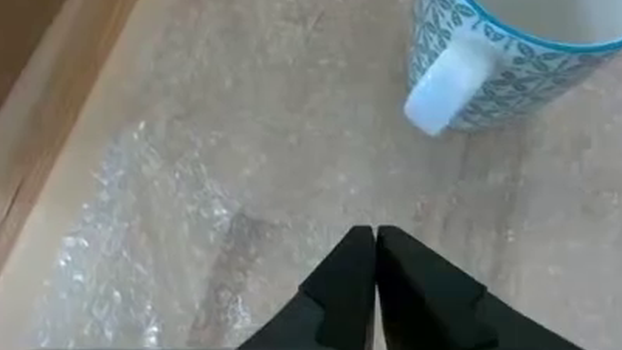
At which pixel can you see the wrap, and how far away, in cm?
(172, 233), 25.1 cm

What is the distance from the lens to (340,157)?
0.259 metres

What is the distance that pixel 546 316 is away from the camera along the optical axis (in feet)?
0.791

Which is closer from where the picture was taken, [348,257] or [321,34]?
[348,257]

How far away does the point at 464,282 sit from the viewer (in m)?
0.077

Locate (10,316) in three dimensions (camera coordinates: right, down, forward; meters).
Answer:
(-0.141, 0.066, 0.241)

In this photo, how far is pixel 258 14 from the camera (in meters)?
0.279

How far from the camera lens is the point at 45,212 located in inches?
9.94

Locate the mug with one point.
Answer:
(543, 2)

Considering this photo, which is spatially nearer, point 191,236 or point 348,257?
point 348,257

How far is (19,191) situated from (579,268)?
28.3 centimetres

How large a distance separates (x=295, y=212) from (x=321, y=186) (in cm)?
1.9

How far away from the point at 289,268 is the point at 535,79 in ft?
0.461

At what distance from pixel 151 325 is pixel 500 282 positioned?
0.555 ft

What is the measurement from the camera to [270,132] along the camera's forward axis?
26.3 cm

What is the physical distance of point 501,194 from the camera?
255 millimetres

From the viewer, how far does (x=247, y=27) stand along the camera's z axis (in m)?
0.277

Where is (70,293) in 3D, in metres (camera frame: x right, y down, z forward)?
(-0.114, 0.056, 0.244)

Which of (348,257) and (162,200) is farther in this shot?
(162,200)
